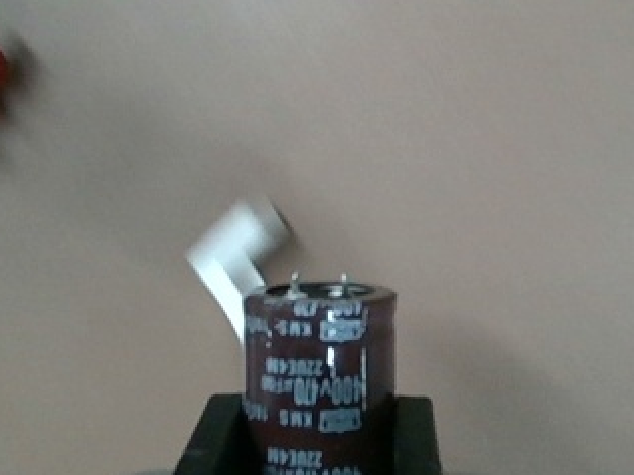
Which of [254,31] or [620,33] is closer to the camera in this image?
[620,33]

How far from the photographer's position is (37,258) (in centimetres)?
28.0

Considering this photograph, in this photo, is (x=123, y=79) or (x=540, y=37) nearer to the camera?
(x=540, y=37)

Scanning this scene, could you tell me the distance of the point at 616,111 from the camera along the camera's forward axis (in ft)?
0.778

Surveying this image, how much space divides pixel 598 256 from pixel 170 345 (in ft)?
0.478

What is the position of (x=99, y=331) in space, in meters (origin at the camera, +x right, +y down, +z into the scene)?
(-0.075, 0.032, 0.278)

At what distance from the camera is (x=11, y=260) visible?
0.282m

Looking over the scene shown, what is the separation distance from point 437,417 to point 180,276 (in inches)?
3.86

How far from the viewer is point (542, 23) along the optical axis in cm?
23.8

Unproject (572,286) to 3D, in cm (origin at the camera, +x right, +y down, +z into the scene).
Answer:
(8.2, 1.6, 24.6)

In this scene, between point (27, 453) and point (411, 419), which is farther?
point (27, 453)

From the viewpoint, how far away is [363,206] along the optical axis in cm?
25.6

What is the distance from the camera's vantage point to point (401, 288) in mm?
257

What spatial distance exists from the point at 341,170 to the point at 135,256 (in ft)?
0.253

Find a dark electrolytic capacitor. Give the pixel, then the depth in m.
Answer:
(319, 413), 0.143 m

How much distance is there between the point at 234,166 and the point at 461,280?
0.276 feet

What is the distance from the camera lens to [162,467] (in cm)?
27.9

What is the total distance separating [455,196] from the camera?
0.820 ft
